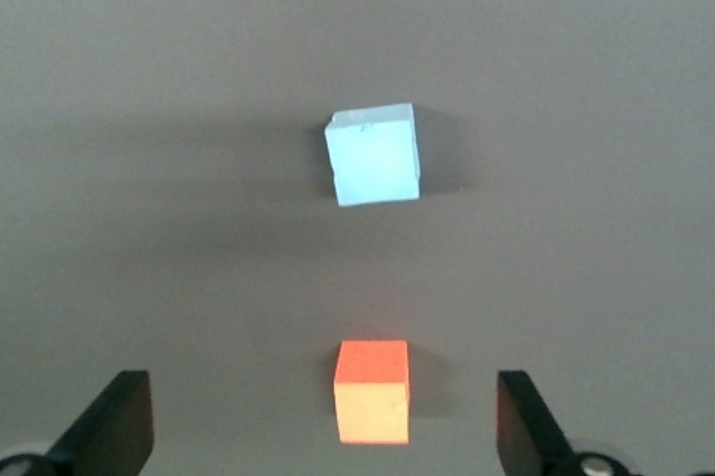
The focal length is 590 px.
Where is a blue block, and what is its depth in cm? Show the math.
Pixel: (372, 150)
Opposite edges: (367, 109), (378, 201)
Apparent size = √((378 - 367)² + (201 - 109)²) = 93 px
Physical size ≈ 7.1 cm
Distance = focal length · physical size / apparent size = 590 · 7.1 / 93 = 45.0 cm
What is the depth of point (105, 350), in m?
0.575
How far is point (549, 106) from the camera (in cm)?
45.6
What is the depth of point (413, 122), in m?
0.469
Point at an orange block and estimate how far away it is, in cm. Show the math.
Pixel: (372, 368)
Opposite edges: (371, 340), (371, 443)
Apparent size = 443 - 340 = 103 px
Physical size ≈ 8.6 cm
Distance = focal length · physical size / apparent size = 590 · 8.6 / 103 = 49.3 cm
